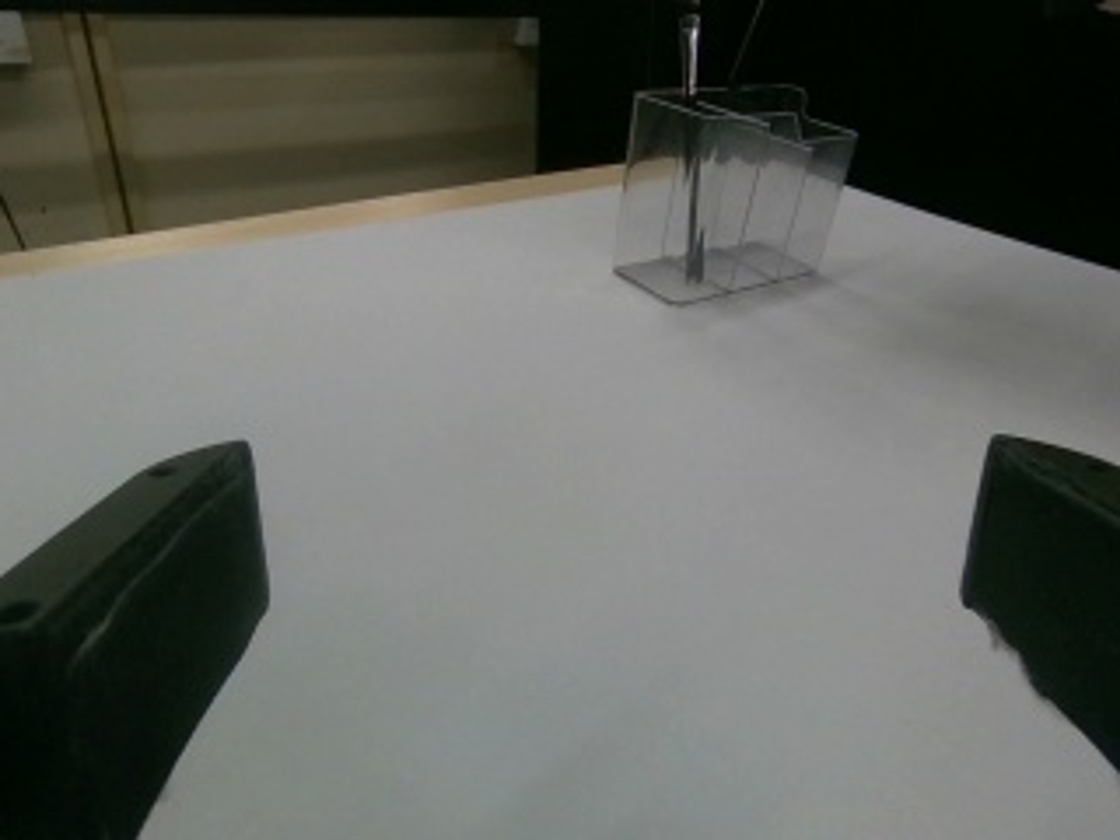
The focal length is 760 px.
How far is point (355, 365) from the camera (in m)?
0.34
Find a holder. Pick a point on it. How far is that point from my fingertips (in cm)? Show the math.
Where the fingertips would meet: pixel (604, 471), depth ~ 11.4 cm
Holder: pixel (736, 166), depth ~ 38.6 cm
Ahead = object depth - fingertip depth = 38.6 - 11.4 = 27.2 cm
Right of the fingertips ~ 9.0 cm
Down from the fingertips ~ -13.7 cm
Straight-line distance = sqrt(ahead**2 + right**2 + down**2) = sqrt(27.2**2 + 9.0**2 + (-13.7)**2) = 31.8 cm
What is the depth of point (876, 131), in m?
0.91
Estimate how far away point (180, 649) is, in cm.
7.3
